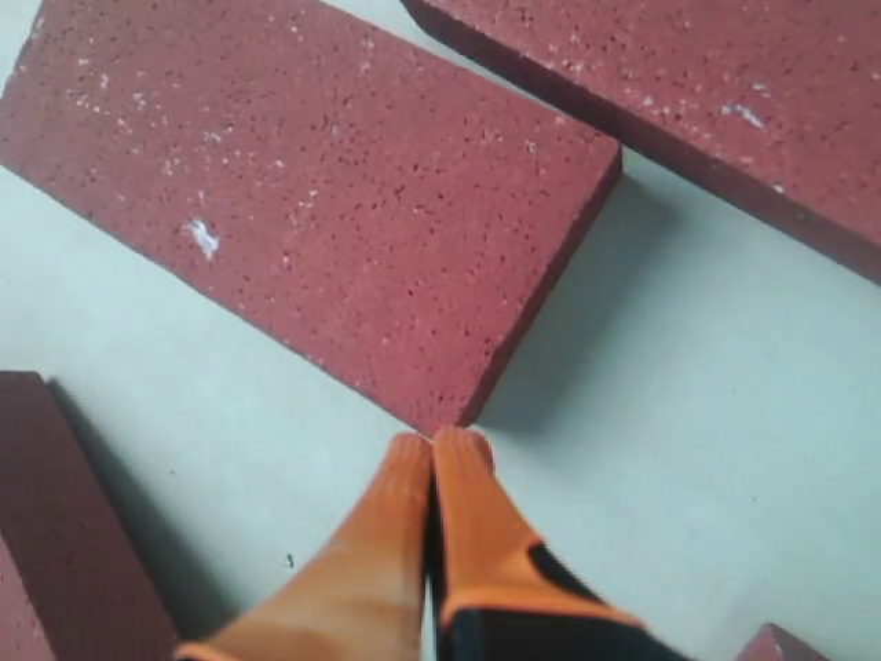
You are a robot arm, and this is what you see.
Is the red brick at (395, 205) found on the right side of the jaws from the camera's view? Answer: No
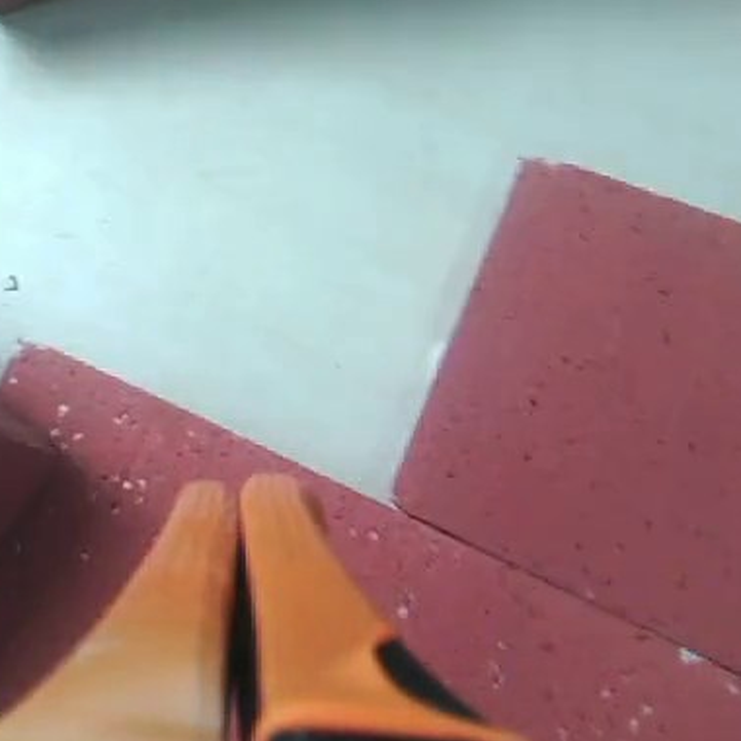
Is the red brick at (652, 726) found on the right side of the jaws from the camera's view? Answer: Yes
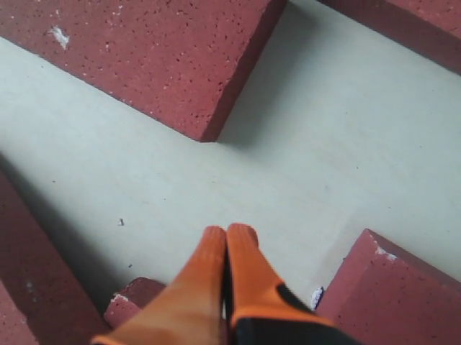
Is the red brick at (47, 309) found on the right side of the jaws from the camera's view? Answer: No
